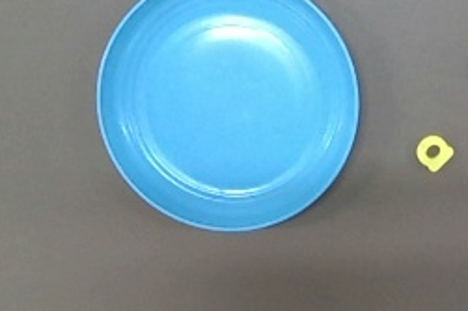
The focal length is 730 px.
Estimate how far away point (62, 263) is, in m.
0.591
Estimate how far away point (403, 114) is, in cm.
56.4
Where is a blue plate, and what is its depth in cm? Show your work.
Position in the image: (226, 92)
Endpoints: (97, 100), (358, 100)
Apparent size = 358 − 97 = 261 px
Actual size ≈ 19.9 cm
Depth = focal length × actual size ÷ apparent size = 730 × 19.9 ÷ 261 = 55.7 cm
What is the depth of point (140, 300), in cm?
59.3
